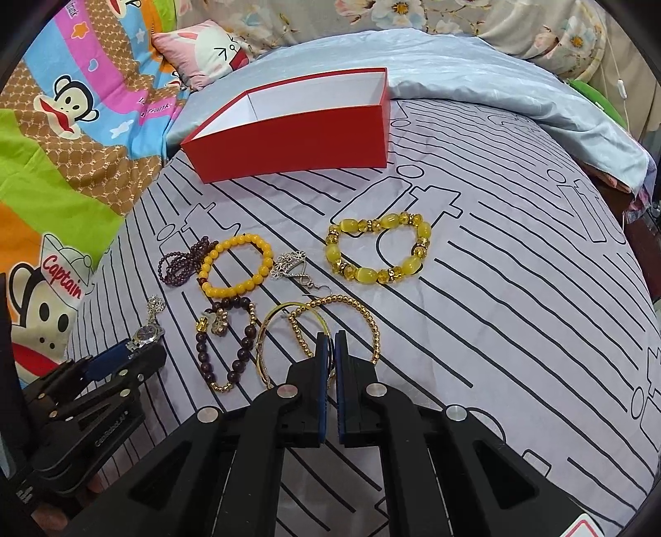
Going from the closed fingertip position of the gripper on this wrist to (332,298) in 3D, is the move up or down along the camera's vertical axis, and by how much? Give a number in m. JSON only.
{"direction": "up", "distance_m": 0.023}

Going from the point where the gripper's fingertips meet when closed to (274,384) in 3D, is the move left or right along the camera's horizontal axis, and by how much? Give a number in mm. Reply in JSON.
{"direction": "left", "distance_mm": 35}

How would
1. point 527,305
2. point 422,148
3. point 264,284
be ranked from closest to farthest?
point 527,305, point 264,284, point 422,148

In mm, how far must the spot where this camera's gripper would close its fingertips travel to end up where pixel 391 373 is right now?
35

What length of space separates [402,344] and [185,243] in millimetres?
217

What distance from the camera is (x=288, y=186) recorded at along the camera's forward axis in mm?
237

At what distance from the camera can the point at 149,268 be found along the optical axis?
220mm

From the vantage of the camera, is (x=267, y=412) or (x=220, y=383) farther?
(x=220, y=383)

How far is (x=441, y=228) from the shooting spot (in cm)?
17.6

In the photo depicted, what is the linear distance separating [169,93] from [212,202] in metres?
0.596

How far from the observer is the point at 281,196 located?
0.750 feet

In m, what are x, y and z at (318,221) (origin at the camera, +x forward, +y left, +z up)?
(0.203, 0.010, 0.046)

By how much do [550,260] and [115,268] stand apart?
0.446m

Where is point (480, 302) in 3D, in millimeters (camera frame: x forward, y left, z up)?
(141, -93, -15)

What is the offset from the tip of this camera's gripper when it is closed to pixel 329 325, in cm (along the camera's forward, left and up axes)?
(2.6, 0.3, 0.7)

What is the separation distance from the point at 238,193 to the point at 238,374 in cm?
18.7

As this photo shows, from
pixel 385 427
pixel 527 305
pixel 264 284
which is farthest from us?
pixel 264 284

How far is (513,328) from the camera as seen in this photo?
126 mm

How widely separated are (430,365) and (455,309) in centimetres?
3.8

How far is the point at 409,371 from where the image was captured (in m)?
0.130

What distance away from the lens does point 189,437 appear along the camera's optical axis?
0.053 metres

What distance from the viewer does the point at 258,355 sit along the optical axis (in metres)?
0.151

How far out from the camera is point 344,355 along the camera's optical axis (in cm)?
10.1

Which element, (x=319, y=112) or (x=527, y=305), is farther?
(x=319, y=112)

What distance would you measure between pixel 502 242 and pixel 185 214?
0.316 meters

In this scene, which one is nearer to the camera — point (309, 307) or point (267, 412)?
point (267, 412)

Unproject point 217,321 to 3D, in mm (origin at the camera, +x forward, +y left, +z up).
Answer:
(165, 80, -30)
